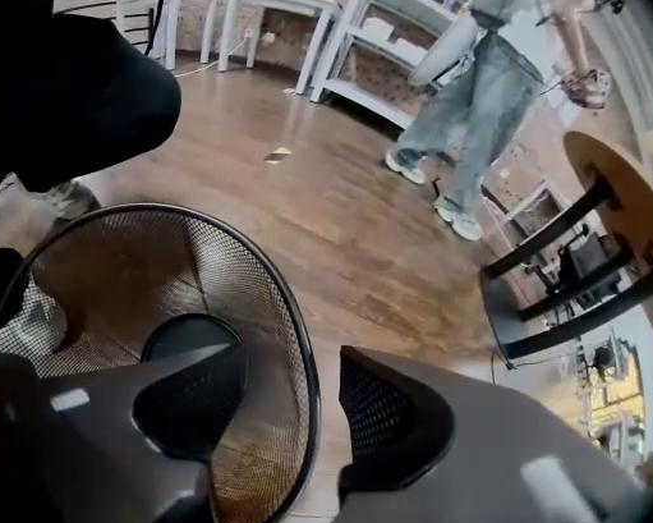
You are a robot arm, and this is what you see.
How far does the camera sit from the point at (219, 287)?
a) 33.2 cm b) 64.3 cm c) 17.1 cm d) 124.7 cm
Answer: a
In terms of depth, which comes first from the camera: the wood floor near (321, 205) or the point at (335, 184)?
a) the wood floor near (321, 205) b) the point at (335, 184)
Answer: a
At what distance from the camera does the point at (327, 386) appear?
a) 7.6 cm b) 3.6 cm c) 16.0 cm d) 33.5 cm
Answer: d
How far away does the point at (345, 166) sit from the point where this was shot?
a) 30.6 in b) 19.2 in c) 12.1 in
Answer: a
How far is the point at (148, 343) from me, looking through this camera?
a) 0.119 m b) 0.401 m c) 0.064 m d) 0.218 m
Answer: d
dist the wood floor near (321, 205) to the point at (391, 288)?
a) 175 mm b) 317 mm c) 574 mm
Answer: b
